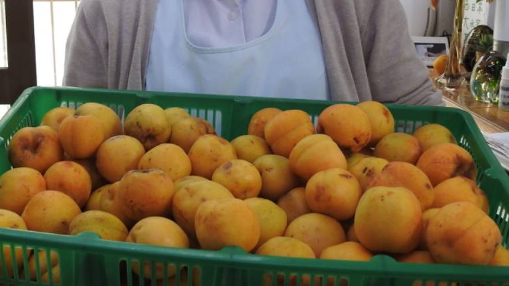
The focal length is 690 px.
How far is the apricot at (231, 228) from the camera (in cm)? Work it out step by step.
Edge pixels: (194, 224), (260, 225)
Physical size ≈ 6.6 cm
Apparent size = √((260 − 194)² + (225 − 224)²) = 66 px
Distance from the camera = focal length × physical size ÷ apparent size = 690 × 6.6 ÷ 66 = 69.0 cm
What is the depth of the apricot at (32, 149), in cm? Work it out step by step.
Edge pixels: (8, 150), (62, 150)
Physical size ≈ 7.1 cm
Apparent size = 62 − 8 = 54 px
Distance from the camera = focal length × physical size ÷ apparent size = 690 × 7.1 ÷ 54 = 90.7 cm
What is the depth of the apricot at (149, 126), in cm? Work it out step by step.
Edge pixels: (123, 127), (171, 127)
Physical size ≈ 6.6 cm
Apparent size = 171 − 123 = 48 px
Distance from the camera = focal length × physical size ÷ apparent size = 690 × 6.6 ÷ 48 = 94.9 cm
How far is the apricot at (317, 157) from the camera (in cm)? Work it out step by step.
Edge pixels: (289, 164), (340, 148)
Physical size ≈ 6.5 cm
Apparent size = √((340 − 289)² + (164 − 148)²) = 53 px
Distance from the camera = focal length × physical size ÷ apparent size = 690 × 6.5 ÷ 53 = 84.6 cm
